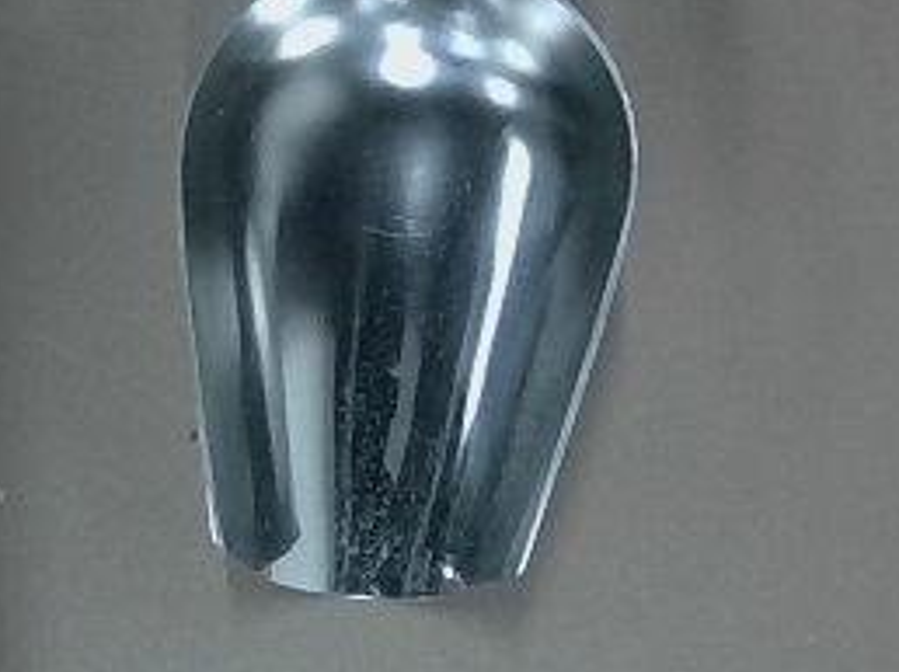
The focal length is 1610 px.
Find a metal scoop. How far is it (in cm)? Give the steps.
Pixel: (405, 123)
Endpoints: (224, 38), (594, 38)
Size in pixels = 594 − 224 = 370 px
True size ≈ 7.7 cm
Depth = focal length × true size / size in pixels = 1610 × 7.7 / 370 = 33.5 cm
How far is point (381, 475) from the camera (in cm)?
35.5
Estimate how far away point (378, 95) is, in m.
0.336
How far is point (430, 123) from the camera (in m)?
0.338
